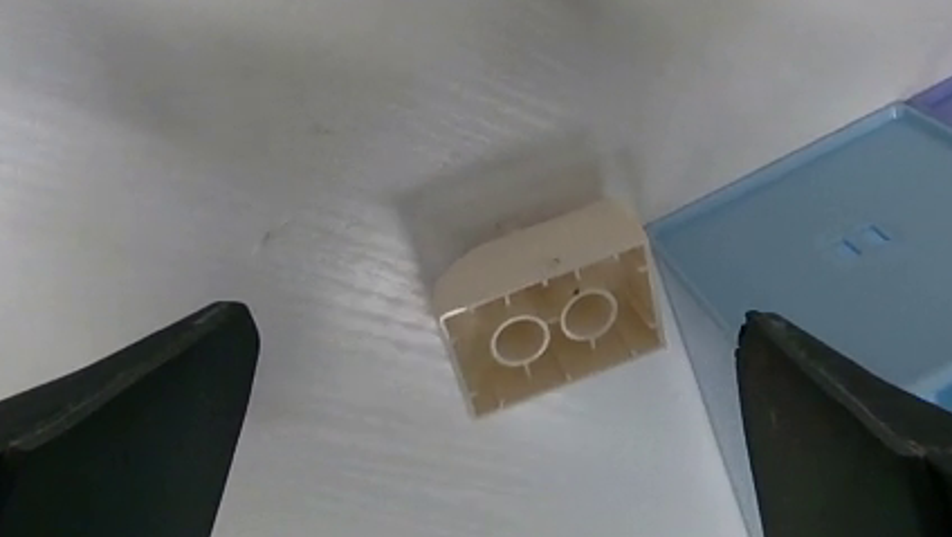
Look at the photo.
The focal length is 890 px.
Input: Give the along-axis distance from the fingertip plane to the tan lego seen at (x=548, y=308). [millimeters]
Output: 24 millimeters more.
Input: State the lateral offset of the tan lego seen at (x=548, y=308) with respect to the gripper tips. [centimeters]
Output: About 1.2 centimeters right.
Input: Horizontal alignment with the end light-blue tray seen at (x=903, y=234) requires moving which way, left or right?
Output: Pretty sure it's right.
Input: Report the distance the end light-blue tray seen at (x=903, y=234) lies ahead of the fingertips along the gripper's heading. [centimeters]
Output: Approx. 3.2 centimeters.
